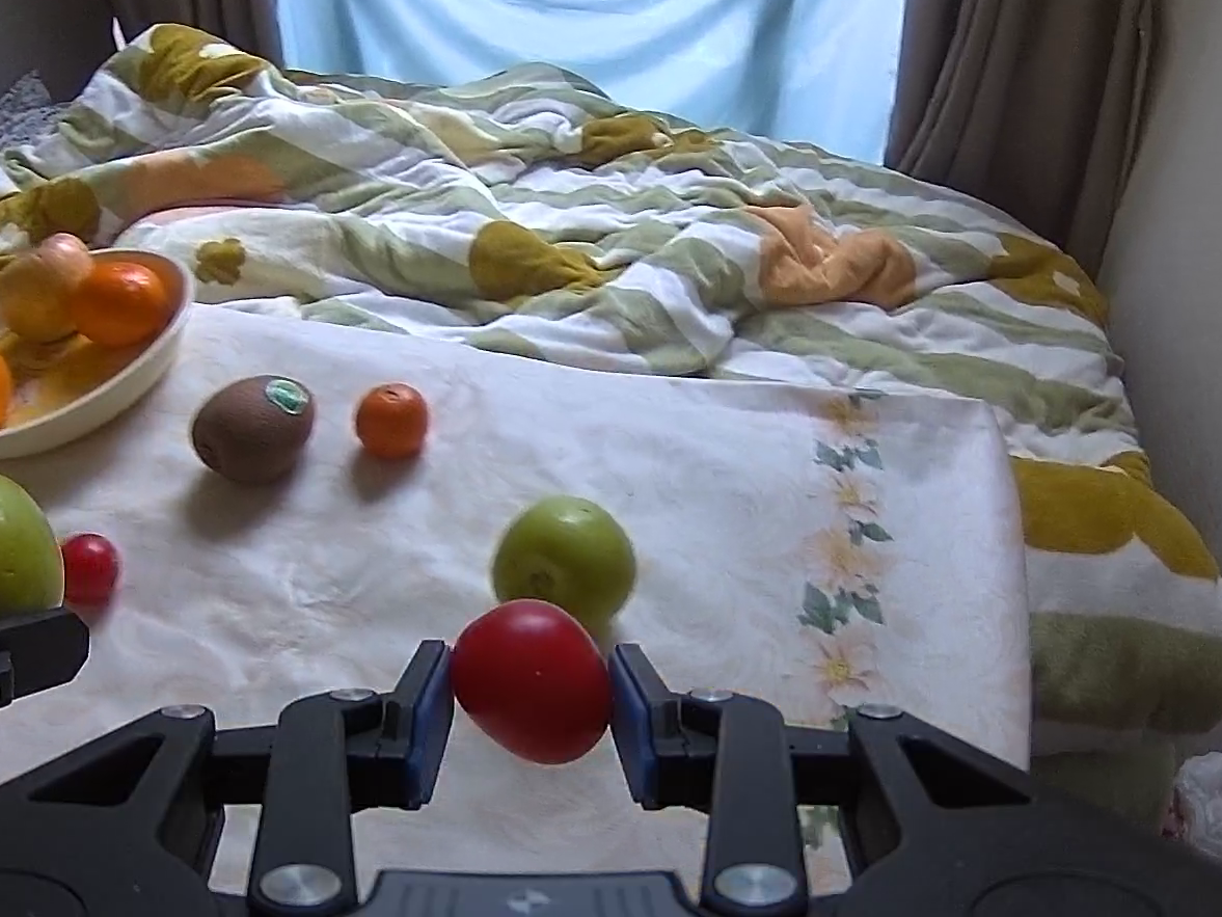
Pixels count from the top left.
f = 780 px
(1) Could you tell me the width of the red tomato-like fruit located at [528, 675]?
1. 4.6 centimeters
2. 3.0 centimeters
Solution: 2
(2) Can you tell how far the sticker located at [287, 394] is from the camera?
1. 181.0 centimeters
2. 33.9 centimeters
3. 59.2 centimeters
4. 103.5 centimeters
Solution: 2
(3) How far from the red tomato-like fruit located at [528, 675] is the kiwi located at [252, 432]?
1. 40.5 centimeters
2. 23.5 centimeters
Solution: 2
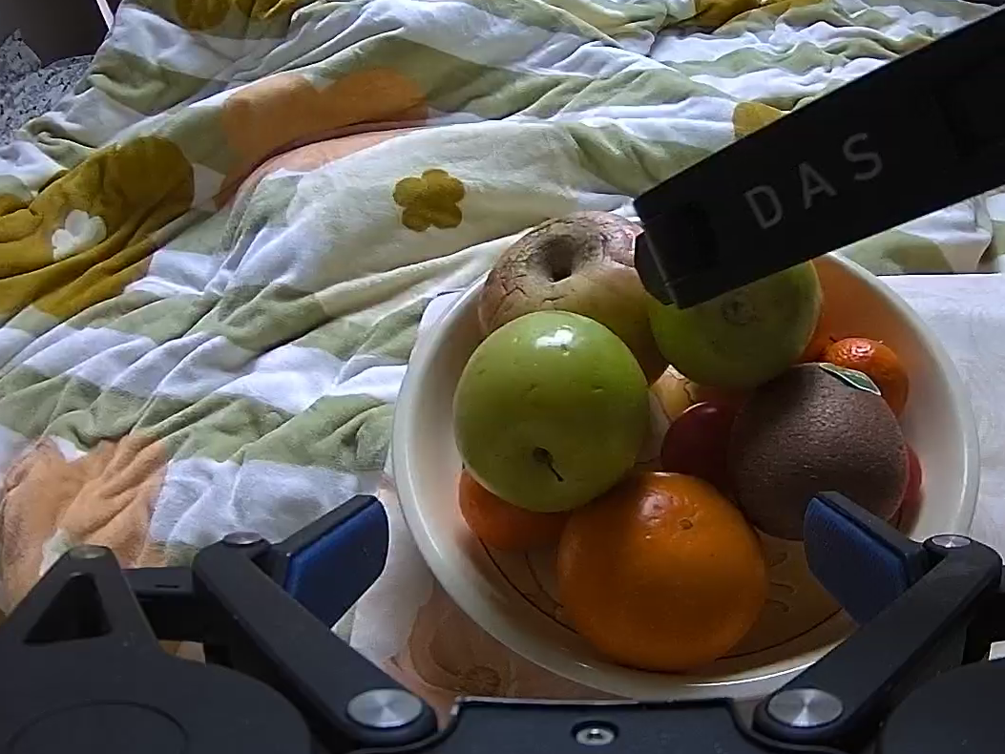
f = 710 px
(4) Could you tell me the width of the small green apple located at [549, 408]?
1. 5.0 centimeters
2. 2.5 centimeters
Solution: 1
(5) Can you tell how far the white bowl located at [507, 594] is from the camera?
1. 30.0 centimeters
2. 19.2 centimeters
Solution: 2
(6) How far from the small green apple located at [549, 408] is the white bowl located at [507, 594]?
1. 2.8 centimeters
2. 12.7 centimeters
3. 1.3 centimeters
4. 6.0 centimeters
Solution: 4
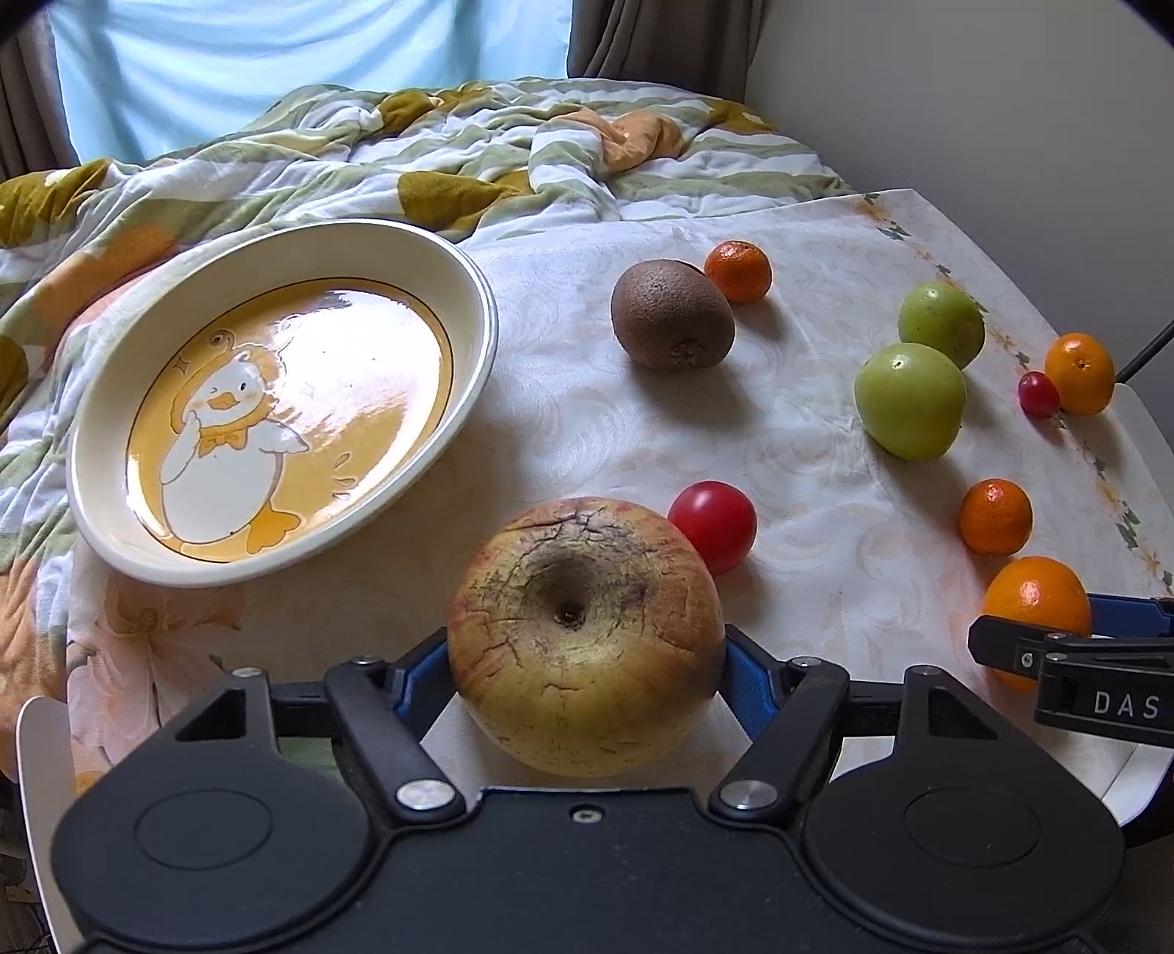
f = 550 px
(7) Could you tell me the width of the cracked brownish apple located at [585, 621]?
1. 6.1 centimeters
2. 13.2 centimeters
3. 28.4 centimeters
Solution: 1
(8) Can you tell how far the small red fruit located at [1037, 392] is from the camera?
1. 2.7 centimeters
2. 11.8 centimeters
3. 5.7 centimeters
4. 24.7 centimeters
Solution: 4
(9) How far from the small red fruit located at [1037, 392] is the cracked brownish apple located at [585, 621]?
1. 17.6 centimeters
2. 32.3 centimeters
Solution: 2
